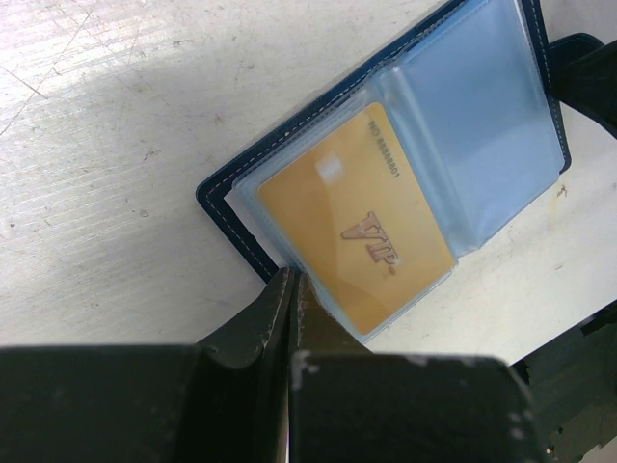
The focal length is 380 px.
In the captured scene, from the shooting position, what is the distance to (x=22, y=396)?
0.102 feet

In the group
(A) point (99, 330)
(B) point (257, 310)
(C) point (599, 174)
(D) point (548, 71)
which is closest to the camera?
(B) point (257, 310)

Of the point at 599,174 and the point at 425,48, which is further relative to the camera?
the point at 599,174

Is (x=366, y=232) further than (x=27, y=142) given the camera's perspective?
Yes

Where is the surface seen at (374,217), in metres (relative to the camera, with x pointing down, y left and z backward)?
(-0.007, -0.026, -0.147)

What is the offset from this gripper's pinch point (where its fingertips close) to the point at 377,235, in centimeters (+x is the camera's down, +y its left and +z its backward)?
(-1.7, -3.3, -0.1)

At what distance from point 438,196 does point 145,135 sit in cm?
11.3

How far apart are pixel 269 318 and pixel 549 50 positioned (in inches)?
6.48

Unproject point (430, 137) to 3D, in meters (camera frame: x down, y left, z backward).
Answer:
(-0.038, -0.048, -0.147)

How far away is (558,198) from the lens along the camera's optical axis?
206mm

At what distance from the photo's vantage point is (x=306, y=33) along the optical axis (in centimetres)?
12.7

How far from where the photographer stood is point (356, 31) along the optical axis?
134 mm

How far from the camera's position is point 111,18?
10.6 cm

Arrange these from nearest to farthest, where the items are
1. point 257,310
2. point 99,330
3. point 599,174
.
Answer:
1. point 257,310
2. point 99,330
3. point 599,174

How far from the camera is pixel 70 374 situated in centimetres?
3.2

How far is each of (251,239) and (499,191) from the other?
0.114 metres

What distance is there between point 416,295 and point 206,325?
3.60 inches

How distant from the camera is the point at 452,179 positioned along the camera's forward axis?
0.158 meters

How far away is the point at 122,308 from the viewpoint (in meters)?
0.132

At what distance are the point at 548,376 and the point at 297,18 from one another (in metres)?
0.285

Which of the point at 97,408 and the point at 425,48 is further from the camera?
the point at 425,48

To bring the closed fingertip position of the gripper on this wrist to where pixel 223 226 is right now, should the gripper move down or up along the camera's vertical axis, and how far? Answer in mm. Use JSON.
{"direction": "up", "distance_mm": 21}

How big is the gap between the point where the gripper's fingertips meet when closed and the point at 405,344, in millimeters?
82

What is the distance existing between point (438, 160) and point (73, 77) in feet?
0.421

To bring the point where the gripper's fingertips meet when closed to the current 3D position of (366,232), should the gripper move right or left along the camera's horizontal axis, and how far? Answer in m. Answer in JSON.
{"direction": "right", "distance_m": 0.029}

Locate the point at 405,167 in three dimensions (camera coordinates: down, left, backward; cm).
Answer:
(-2.6, -3.8, -14.5)

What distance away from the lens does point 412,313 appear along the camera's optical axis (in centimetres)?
19.0
